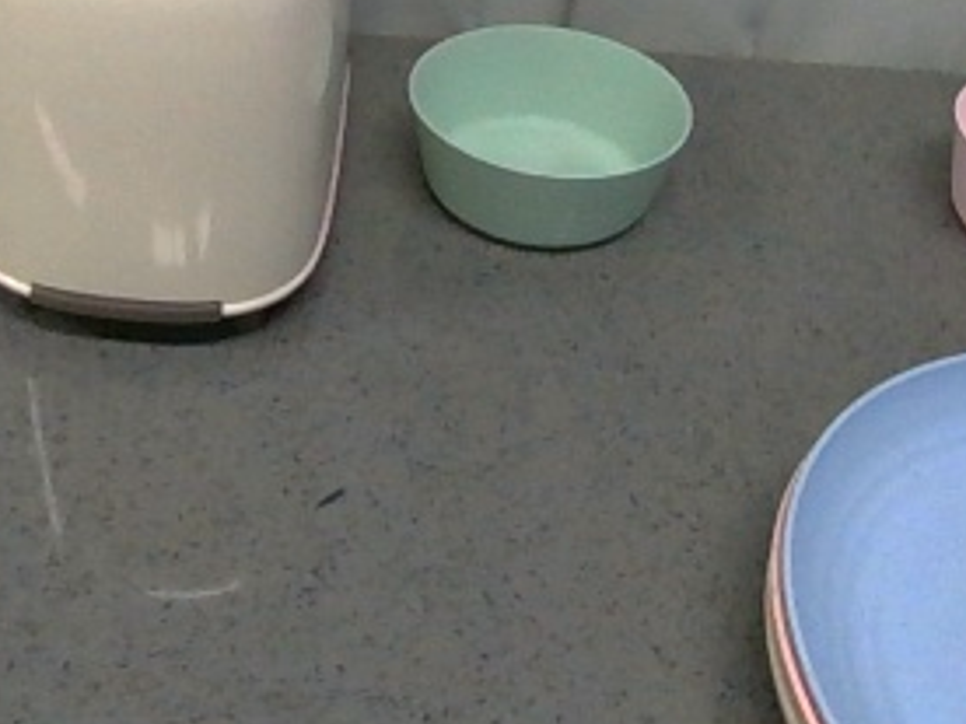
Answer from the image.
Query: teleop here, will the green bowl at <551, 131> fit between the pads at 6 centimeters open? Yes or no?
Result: No.
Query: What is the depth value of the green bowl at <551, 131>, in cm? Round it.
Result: 64
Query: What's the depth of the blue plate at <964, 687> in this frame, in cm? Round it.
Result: 40
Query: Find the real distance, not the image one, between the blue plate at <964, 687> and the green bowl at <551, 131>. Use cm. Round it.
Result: 31
